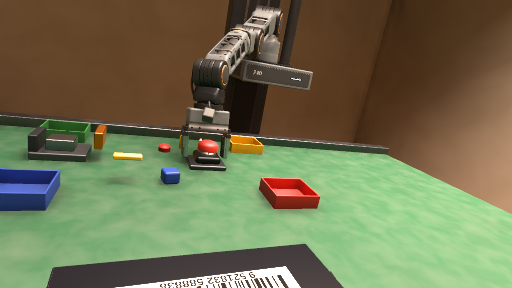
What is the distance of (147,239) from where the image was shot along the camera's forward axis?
418mm

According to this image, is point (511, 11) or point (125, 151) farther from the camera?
point (511, 11)

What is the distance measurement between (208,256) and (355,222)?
1.294ft

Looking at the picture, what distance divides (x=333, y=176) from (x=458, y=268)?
368 mm

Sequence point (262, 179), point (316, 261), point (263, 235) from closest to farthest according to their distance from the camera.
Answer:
point (316, 261)
point (263, 235)
point (262, 179)

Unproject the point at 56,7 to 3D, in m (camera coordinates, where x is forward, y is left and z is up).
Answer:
(2.268, 1.488, 1.018)

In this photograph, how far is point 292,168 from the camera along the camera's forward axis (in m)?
0.822

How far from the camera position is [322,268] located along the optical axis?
10.90 inches

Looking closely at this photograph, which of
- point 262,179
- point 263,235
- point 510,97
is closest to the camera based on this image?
point 263,235

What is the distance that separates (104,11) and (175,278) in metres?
2.671

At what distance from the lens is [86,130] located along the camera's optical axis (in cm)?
73.8

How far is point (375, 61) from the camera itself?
3.332m

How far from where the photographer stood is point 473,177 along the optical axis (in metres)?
2.283

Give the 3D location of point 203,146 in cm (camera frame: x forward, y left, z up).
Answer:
(69.4, 12.0, -0.6)

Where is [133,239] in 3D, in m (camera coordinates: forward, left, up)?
(0.413, 0.166, -0.130)

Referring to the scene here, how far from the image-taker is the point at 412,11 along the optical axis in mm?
2917

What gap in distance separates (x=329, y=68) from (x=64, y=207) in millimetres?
3045

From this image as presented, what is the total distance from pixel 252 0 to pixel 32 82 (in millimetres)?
1987

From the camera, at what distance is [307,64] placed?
307.7 cm

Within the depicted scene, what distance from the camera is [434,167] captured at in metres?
2.586

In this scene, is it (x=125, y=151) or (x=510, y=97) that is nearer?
(x=125, y=151)

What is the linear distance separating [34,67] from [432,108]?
10.706 ft

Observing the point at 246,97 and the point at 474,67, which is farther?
the point at 474,67
